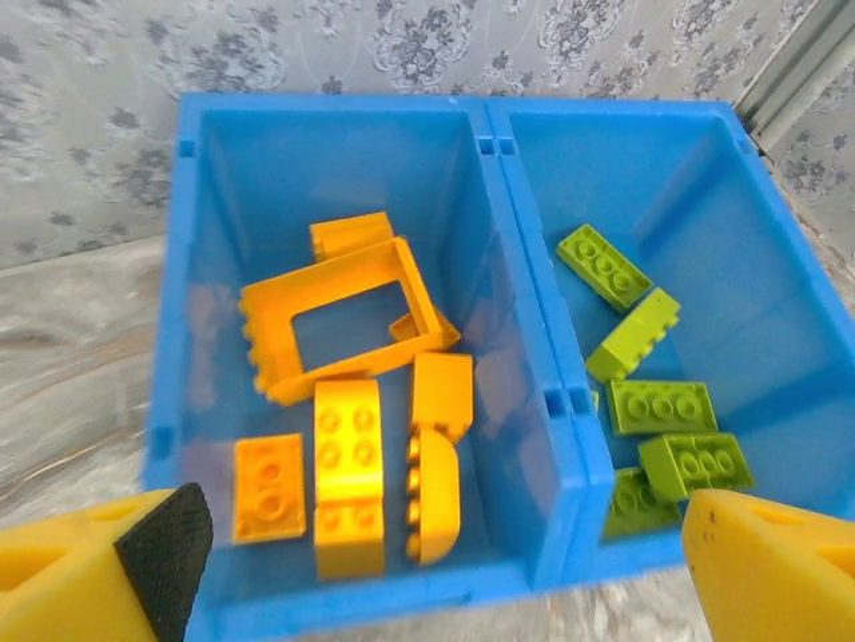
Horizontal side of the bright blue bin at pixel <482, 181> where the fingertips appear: left
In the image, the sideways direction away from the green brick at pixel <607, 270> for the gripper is left.
